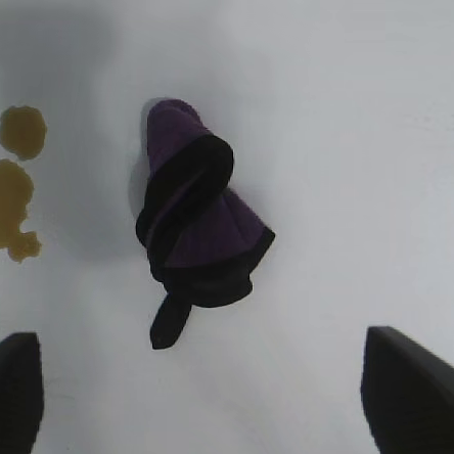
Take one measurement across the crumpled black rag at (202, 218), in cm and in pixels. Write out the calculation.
True size ≈ 10.9 cm
Edge pixels: (187, 104), (215, 307)
Size in pixels = √((215 − 187)² + (307 − 104)²) = 205 px
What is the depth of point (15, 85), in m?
0.304
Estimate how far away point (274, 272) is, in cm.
28.2
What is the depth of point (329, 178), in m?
0.270
